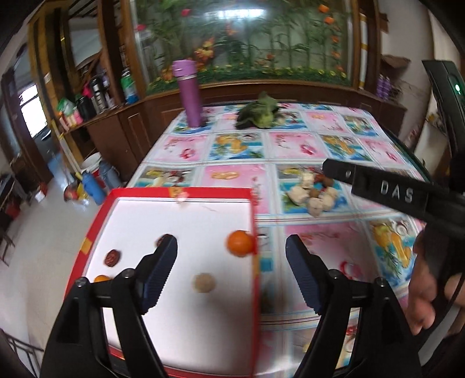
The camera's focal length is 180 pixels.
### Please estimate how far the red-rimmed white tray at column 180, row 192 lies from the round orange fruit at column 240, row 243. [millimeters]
About 130 mm

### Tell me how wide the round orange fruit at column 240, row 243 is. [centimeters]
About 3.6 cm

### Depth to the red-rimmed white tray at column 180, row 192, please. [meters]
About 0.278 m

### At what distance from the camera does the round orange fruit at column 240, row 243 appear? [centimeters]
About 20.7 cm

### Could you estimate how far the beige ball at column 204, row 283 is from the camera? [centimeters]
About 18.3 cm

